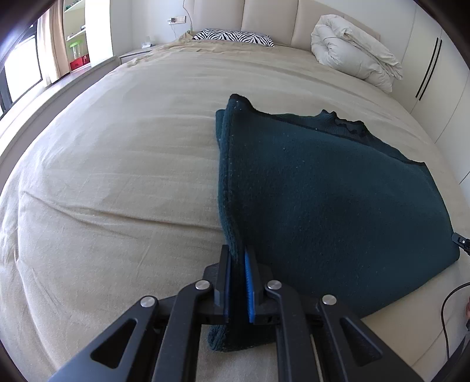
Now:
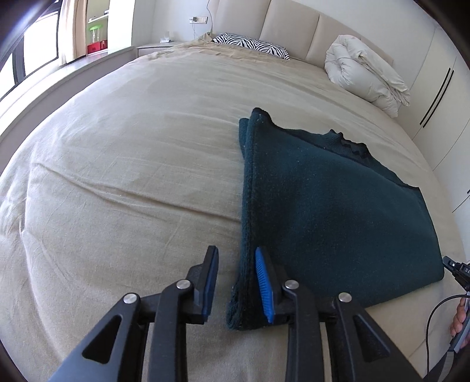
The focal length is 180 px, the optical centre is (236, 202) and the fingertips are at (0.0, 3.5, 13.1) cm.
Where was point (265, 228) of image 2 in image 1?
[248, 236]
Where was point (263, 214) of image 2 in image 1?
[242, 219]
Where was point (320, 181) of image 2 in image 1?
[314, 170]
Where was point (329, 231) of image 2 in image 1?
[328, 228]
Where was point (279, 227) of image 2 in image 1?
[265, 232]
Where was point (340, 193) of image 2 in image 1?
[339, 181]
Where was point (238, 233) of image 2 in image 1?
[218, 244]
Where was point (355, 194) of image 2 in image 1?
[357, 180]
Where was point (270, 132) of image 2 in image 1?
[251, 120]
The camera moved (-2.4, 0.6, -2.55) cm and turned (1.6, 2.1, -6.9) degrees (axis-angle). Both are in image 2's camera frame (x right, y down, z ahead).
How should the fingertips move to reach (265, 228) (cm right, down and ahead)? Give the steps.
In image 1: (248, 236)
Lens distortion: small
With the camera's turn undone = (248, 236) rotated by (-1.6, -2.1, 6.9) degrees = (237, 242)
Shift in x = 237 − 265 = -28 px
Pixels from centre = 237 − 236 = 1 px
Depth = (focal length × move right − pixels from centre × move ahead) ÷ shift = (180 × (-2.4) − 1 × (-2.55)) ÷ (-28) = (-432 − (-2.55)) ÷ (-28) = -429.45 ÷ (-28) = 15.3 cm
Right of the camera ≈ 2.6 cm
Down from the camera ≈ 2.3 cm
Offset = (right, down, depth) − fingertips = (2.6, 2.3, 15.3) − (0.0, 3.5, 13.1) = (2.6, -1.2, 2.2) cm
Would closing now pinch that exact spot? no
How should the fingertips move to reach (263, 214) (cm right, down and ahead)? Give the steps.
In image 1: (242, 219)
Lens distortion: small
With the camera's turn undone = (242, 219) rotated by (-1.6, -2.1, 6.9) degrees = (233, 224)
Shift in x = 233 − 263 = -30 px
Pixels from centre = 233 − 236 = -3 px
Depth = (focal length × move right − pixels from centre × move ahead) ÷ shift = (180 × (-2.4) − (-3) × (-2.55)) ÷ (-30) = (-432 − 7.65) ÷ (-30) = -439.65 ÷ (-30) = 14.7 cm
Right of the camera = (x − centre x) × depth ÷ focal length = (263 − 236) × 14.7 ÷ 180 = 2.2 cm
Down from the camera = (y − centre y) × depth ÷ focal length = (214 − 202) × 14.7 ÷ 180 = 1.0 cm
Offset = (right, down, depth) − fingertips = (2.2, 1.0, 14.7) − (0.0, 3.5, 13.1) = (2.2, -2.5, 1.6) cm
Would closing now pinch that exact spot? no
